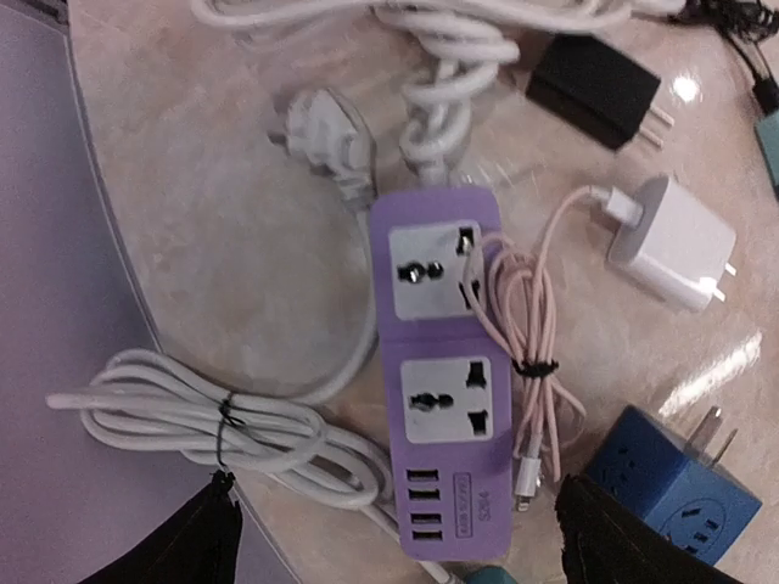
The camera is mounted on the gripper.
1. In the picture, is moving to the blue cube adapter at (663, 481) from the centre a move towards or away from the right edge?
towards
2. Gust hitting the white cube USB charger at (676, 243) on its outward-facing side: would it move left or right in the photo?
left
